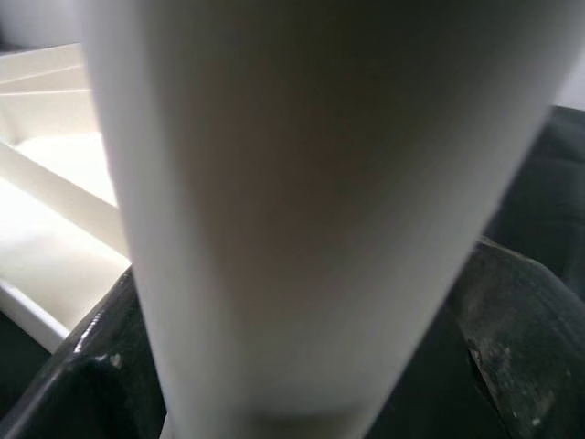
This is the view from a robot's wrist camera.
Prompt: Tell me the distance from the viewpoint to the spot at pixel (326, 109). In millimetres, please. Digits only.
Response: 51

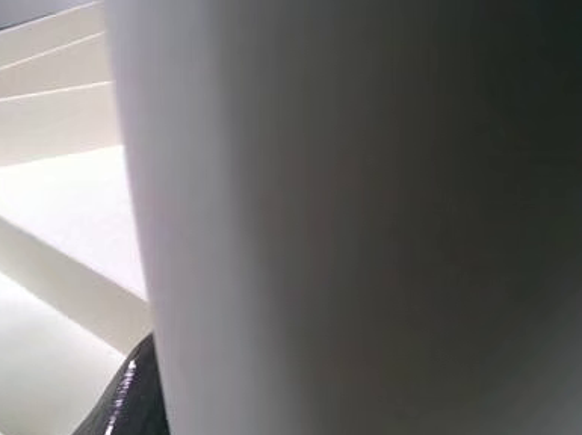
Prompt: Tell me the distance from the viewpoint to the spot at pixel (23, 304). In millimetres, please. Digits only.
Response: 193

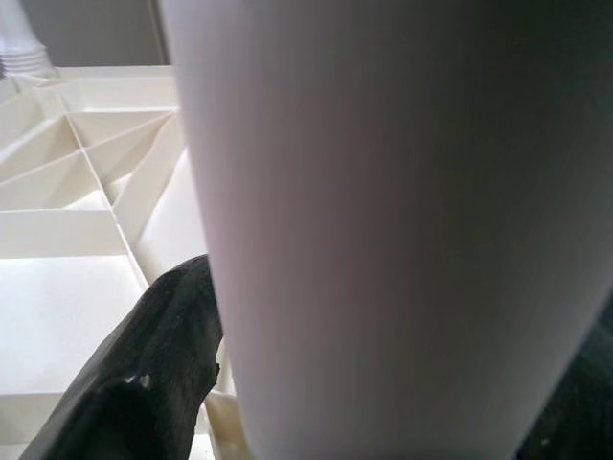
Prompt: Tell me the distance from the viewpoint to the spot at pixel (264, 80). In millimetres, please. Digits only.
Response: 46

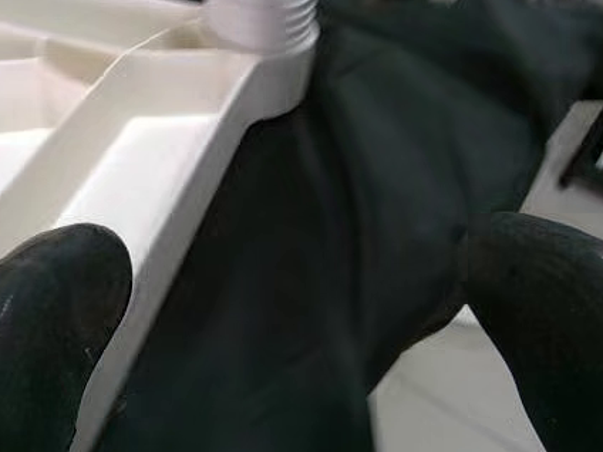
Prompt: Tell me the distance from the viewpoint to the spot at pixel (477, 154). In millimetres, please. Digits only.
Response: 302

